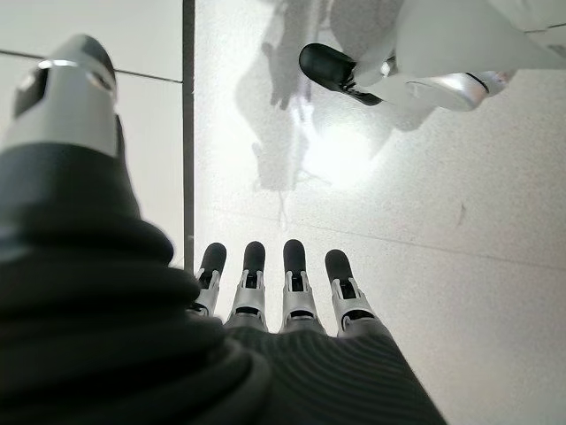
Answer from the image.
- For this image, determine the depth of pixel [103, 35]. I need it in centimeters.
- 35.4cm.
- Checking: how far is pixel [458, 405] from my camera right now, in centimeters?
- 77.2cm.
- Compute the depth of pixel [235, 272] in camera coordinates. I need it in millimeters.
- 721mm.
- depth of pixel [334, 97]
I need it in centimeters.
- 58.8cm.
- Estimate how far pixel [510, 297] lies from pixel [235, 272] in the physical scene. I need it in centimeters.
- 64.6cm.
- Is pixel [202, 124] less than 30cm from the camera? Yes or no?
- No.
